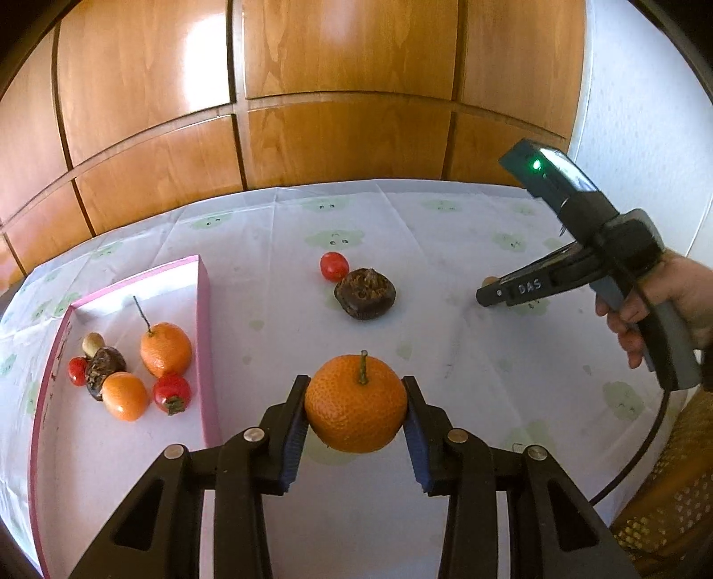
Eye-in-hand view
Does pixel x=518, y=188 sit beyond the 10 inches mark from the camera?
Yes
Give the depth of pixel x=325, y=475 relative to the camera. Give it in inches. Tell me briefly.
I'd say 5.4 inches.
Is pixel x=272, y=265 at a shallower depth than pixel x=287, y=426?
No
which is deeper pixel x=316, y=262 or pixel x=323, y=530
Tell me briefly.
Pixel x=316, y=262 is farther.
